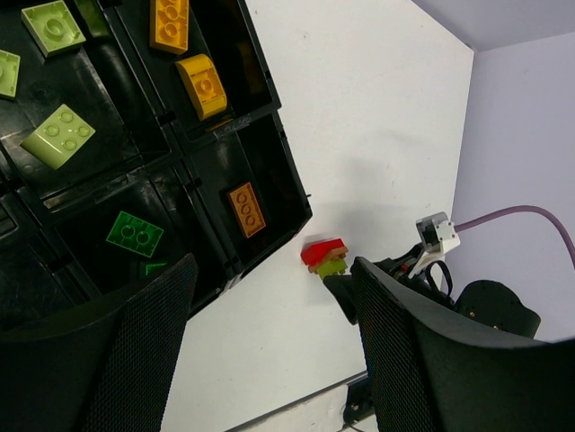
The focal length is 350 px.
1. In the actual world, the spot at (x=22, y=52) is how far from the spot at (x=353, y=418), in cm? Format: JSON
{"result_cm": 72.1}
2. Does the spot at (x=22, y=52) lie beyond 40 centimeters of the camera? Format: JSON
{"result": false}
3. If I'm looking through this camera, how far away is the spot at (x=35, y=367), in cm? Format: JSON
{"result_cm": 5.7}
4. Range to the spot at (x=254, y=211), in cm? Format: JSON
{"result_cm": 44.9}
5. in the picture how much farther away the spot at (x=353, y=418) is than the spot at (x=127, y=363)
Measure in cm. Format: JSON
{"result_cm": 56.9}
6. how much further is the spot at (x=322, y=259) than the spot at (x=37, y=69) from the cam
Measure in cm. Format: JSON
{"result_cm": 22.6}
